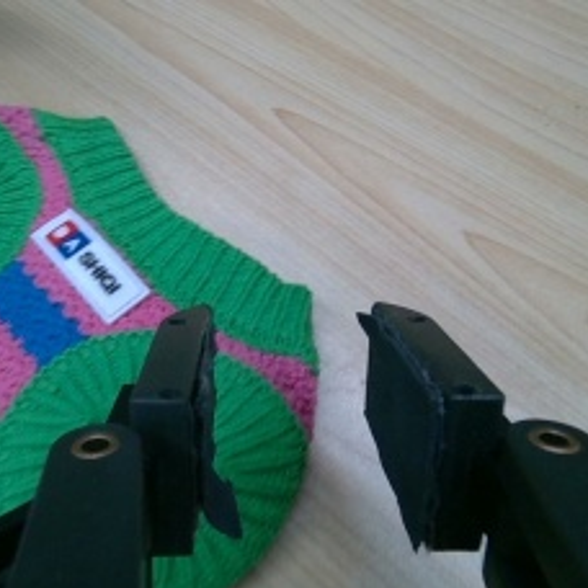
required jaw opening for the white label	1.5 centimeters
